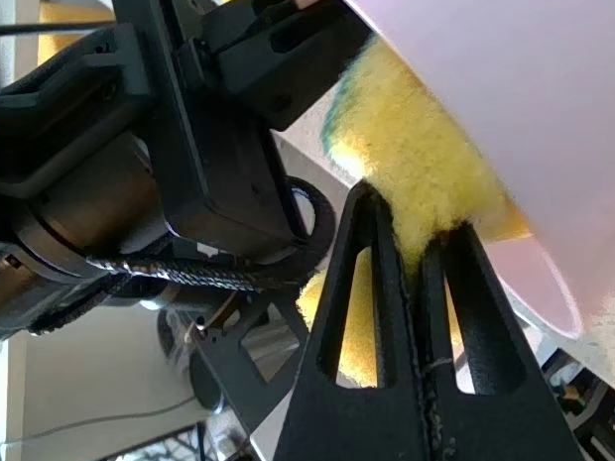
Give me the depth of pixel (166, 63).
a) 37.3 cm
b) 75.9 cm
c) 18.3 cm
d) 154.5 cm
c

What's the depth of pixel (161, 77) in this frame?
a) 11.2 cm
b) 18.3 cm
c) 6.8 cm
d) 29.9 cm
b

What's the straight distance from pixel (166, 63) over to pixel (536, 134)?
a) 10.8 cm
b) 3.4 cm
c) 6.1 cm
a

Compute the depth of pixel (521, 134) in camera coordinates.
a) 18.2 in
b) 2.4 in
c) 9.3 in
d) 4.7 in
d

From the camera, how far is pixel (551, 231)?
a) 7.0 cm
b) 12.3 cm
b

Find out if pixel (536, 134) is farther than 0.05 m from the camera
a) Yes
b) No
a

